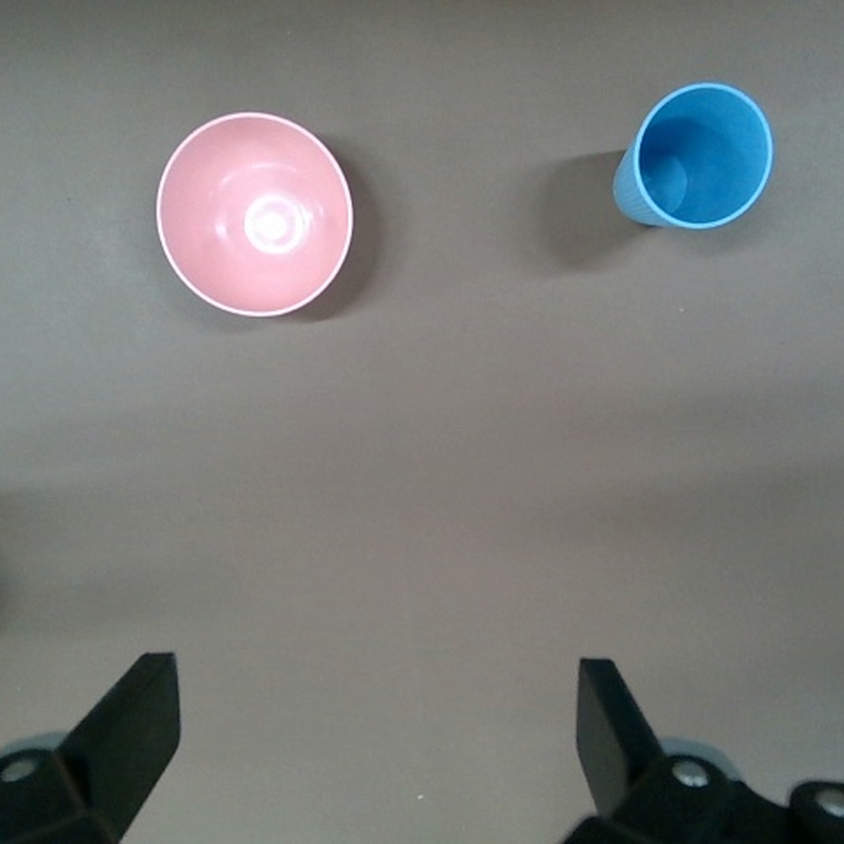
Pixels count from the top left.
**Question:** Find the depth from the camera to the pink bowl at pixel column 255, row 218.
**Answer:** 50.5 cm.

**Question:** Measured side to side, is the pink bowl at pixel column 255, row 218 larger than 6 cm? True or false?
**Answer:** True.

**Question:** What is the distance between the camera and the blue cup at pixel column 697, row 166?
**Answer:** 48.5 cm.

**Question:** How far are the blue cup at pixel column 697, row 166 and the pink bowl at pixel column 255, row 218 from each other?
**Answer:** 32.3 cm.

